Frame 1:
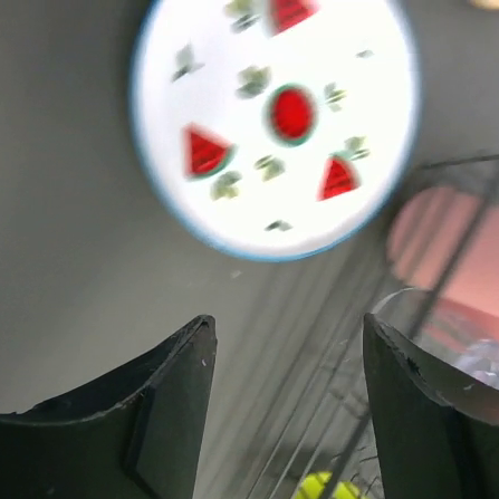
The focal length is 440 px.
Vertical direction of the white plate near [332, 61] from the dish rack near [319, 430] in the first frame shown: up
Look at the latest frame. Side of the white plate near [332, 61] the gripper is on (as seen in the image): left
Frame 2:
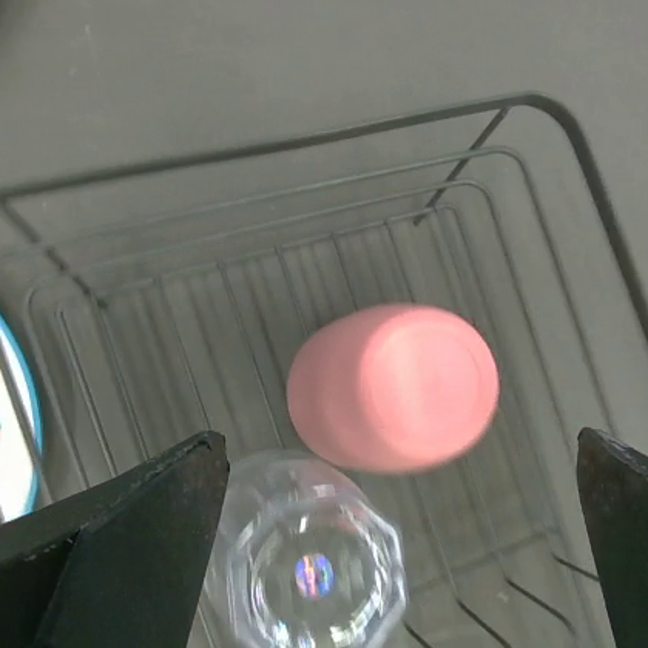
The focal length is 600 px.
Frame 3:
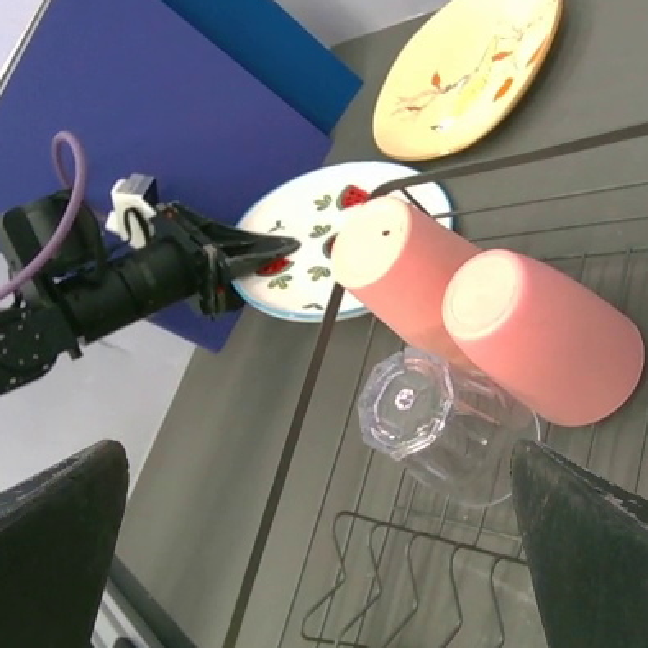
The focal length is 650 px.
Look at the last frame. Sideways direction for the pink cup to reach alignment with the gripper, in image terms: left.
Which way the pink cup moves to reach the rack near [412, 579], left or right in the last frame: left.
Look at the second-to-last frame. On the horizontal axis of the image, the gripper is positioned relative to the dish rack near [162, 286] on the right.
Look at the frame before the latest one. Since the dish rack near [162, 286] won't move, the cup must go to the left in the image to meet it.
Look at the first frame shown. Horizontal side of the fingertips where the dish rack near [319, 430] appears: right
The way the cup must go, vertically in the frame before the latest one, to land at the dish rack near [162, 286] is up.
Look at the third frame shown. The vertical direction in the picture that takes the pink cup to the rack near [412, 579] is down.
